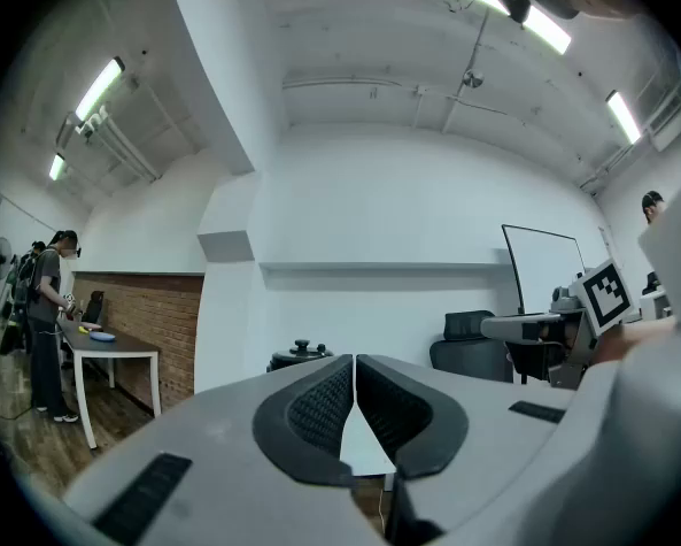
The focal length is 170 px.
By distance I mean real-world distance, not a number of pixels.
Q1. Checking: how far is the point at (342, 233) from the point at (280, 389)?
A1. around 104.7 cm

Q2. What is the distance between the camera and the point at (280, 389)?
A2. around 7.0 cm

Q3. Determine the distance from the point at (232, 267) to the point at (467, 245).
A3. around 157.4 cm

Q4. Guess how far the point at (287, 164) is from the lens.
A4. around 130.3 cm

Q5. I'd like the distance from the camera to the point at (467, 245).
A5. around 101.2 cm

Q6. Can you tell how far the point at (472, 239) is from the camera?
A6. around 102.4 cm

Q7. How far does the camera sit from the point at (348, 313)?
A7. around 109.2 cm

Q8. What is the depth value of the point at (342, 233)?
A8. around 107.2 cm

